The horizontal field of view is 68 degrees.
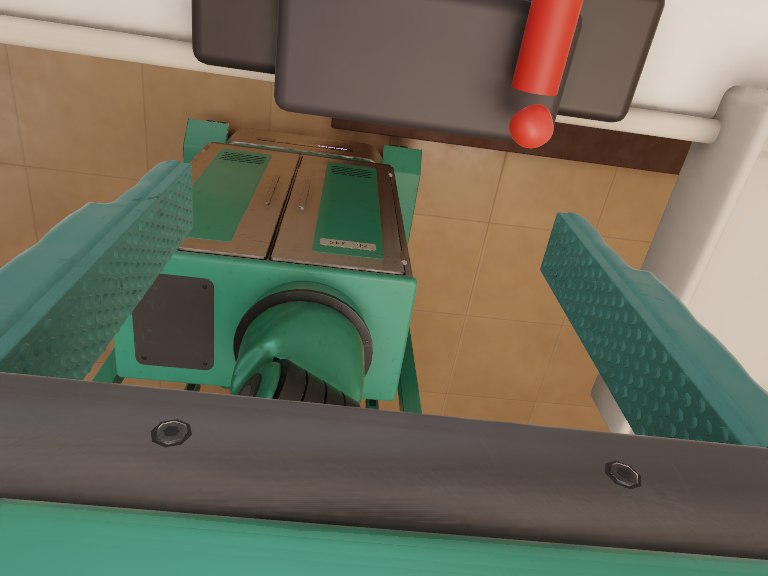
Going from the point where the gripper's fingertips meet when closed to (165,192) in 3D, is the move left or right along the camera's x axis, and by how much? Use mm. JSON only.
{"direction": "left", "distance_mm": 62}

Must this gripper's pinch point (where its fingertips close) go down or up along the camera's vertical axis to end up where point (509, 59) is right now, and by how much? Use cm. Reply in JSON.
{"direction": "up", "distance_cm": 12.7}

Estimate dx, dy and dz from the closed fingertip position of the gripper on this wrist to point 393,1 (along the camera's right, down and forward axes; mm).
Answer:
(9, -156, 155)

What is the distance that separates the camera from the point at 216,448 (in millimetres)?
70

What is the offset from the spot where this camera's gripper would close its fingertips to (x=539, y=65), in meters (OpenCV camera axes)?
(0.099, -0.112, 0.145)

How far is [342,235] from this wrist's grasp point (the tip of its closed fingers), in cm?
64.6

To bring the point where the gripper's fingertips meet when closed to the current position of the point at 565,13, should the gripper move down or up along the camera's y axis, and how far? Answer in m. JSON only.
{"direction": "up", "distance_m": 0.137}

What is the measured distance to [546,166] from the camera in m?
1.49

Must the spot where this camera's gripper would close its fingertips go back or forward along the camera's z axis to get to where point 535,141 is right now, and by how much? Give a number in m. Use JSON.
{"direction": "forward", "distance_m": 0.156}

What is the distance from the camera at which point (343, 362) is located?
0.68 meters

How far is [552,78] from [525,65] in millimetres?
19

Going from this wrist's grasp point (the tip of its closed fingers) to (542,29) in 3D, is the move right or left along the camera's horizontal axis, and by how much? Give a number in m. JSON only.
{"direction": "right", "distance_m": 0.098}

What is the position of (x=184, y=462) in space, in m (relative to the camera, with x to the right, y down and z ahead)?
(-0.023, 0.020, 0.067)

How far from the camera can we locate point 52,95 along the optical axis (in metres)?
1.36

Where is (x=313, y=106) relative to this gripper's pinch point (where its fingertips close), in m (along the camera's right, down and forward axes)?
(-0.045, -0.100, 0.185)

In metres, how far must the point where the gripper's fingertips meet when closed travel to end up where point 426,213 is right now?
1.35

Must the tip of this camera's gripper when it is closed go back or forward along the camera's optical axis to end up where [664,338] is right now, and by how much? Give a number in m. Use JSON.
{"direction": "back", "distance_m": 0.073}

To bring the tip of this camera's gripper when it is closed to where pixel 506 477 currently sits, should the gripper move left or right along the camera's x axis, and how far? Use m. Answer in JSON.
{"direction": "right", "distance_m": 0.019}

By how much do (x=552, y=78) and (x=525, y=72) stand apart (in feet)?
0.06

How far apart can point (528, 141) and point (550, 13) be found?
0.07 m
